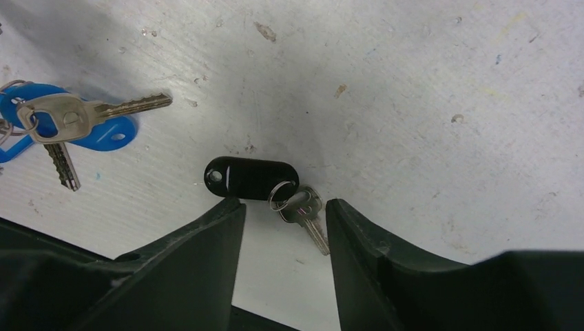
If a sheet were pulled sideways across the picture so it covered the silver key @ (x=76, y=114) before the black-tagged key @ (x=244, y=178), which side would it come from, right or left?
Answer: left
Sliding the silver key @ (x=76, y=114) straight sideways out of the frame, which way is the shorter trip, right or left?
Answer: left
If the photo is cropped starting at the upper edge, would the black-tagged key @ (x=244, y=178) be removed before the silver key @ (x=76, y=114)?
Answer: no
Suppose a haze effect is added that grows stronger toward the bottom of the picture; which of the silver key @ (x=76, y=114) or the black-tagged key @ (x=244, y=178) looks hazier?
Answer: the black-tagged key
